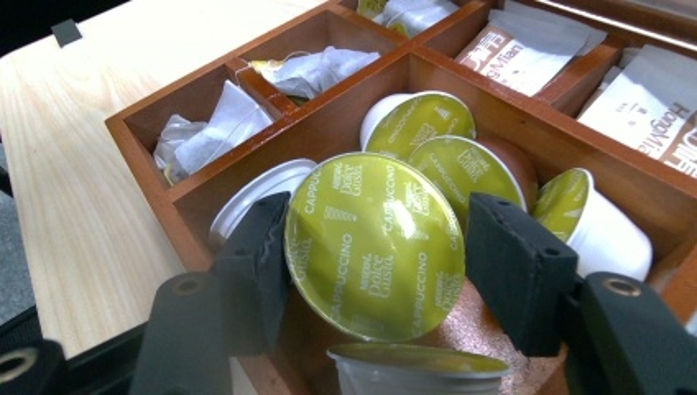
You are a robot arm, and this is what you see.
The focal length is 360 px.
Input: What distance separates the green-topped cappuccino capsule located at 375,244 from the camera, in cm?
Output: The camera is 8.1 cm from the green-topped cappuccino capsule located at 375,244.
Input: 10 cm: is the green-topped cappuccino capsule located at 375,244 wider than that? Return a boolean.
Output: false
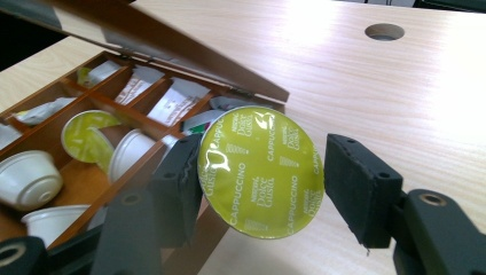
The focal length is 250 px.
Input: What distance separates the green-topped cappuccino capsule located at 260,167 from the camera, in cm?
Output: The camera is 8.6 cm from the green-topped cappuccino capsule located at 260,167.
